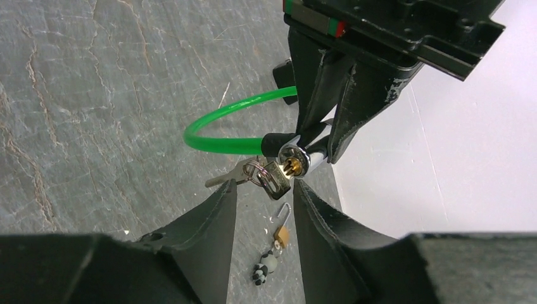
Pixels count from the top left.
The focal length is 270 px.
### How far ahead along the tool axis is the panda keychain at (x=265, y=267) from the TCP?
4 centimeters.

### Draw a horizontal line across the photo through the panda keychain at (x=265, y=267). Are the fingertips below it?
No.

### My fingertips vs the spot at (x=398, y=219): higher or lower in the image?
Higher.

